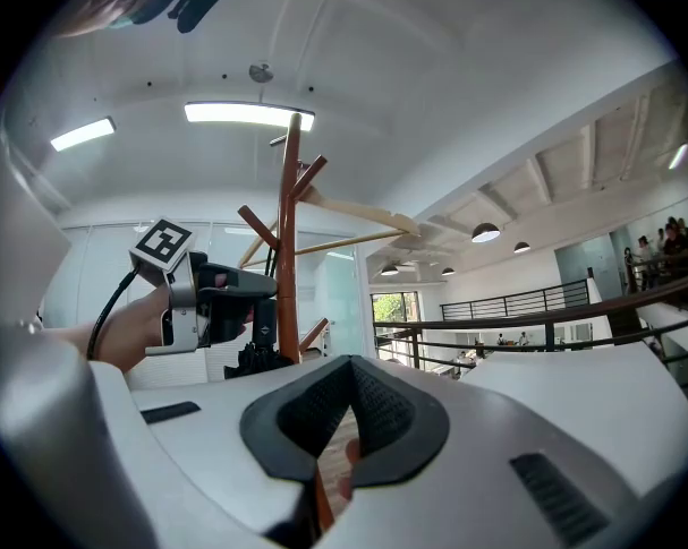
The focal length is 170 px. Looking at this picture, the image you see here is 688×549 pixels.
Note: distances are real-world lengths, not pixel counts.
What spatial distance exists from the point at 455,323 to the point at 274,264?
1713 mm

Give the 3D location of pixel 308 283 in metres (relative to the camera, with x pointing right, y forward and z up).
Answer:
(-0.526, 2.535, -0.136)

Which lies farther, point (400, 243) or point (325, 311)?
point (400, 243)

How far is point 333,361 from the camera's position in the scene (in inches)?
3.93

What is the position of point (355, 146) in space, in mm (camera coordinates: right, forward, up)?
(152, 2180, 1900)

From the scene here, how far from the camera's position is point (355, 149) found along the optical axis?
223.5 centimetres

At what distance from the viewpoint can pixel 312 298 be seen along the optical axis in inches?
99.14

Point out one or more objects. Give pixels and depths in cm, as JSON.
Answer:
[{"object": "umbrella", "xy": [251, 361], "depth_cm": 19.0}, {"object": "pole", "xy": [287, 232], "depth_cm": 28.4}]

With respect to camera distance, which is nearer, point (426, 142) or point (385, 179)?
point (426, 142)

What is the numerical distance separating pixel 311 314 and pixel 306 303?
0.540ft

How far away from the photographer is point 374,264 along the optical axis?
4916 mm

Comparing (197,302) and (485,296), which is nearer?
(197,302)

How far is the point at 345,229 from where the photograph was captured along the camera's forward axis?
8.626 feet

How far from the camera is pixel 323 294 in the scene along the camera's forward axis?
261.6 cm

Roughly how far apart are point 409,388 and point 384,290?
5.56m

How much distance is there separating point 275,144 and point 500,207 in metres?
5.21

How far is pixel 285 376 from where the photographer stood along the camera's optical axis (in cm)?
8.2

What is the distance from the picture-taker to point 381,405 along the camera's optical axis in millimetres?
75
